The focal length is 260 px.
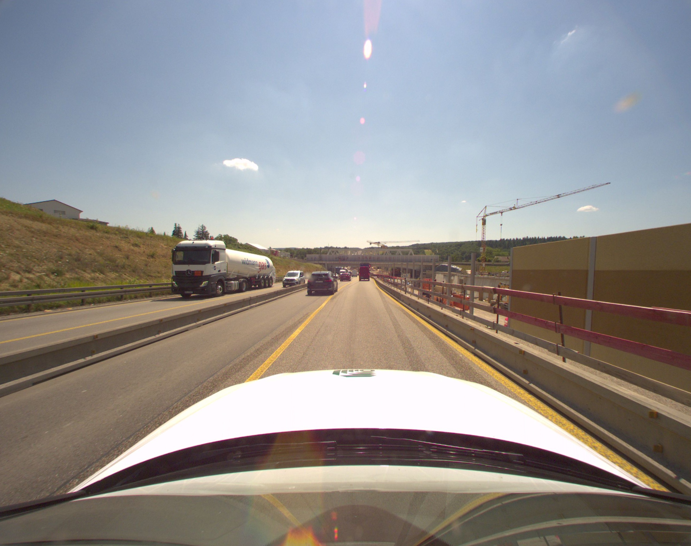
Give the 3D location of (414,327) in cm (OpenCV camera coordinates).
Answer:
(179, 153, 717)

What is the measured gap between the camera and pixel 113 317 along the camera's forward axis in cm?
918

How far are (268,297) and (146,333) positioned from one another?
8040 mm

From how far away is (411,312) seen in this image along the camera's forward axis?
9.72 metres

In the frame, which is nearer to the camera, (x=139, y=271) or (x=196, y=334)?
(x=196, y=334)

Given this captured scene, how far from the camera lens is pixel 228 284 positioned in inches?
731

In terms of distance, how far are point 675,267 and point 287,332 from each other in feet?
35.6

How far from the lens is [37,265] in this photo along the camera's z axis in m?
14.8

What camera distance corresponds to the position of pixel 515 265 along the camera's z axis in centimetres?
1437

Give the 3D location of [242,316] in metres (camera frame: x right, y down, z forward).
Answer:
(-3.72, 1.55, 8.95)

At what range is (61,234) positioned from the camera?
65.1 feet

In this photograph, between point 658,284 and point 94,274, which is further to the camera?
point 94,274

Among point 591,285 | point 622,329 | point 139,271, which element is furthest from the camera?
point 139,271

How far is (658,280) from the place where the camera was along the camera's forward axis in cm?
762

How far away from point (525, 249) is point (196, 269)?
62.3 feet

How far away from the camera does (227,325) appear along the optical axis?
24.7 feet

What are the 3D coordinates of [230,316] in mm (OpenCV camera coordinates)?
(-4219, 1570, 9126)

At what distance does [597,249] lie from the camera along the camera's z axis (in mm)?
9575

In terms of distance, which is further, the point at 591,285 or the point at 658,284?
the point at 591,285

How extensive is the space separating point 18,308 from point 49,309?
3.06ft

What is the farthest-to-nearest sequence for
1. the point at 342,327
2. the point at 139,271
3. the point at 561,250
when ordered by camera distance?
the point at 139,271
the point at 561,250
the point at 342,327

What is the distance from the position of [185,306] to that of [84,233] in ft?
60.1

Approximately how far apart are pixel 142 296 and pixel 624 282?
22.8 meters
